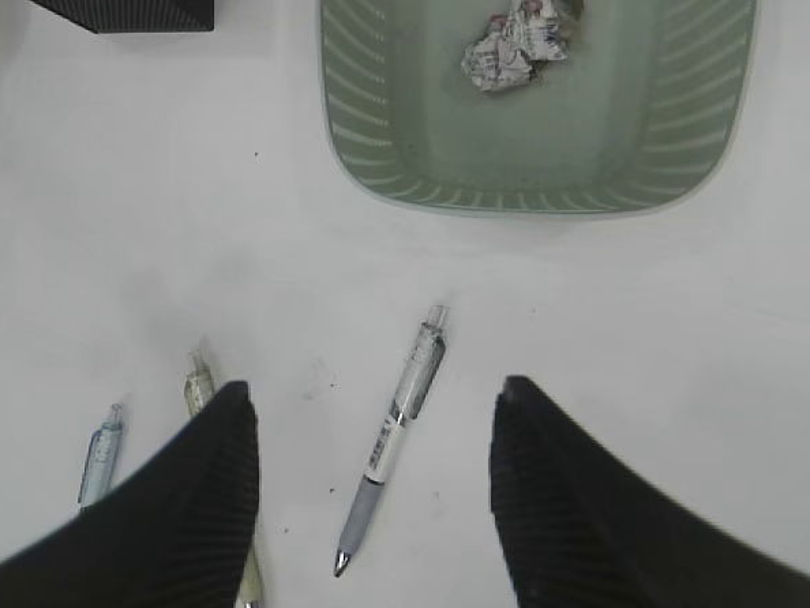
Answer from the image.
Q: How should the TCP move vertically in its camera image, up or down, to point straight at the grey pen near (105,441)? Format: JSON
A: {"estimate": "down"}
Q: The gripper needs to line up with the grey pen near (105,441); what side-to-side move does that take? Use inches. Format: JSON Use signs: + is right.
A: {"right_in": -5.6}
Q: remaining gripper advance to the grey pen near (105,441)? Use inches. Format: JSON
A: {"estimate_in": 7.8}
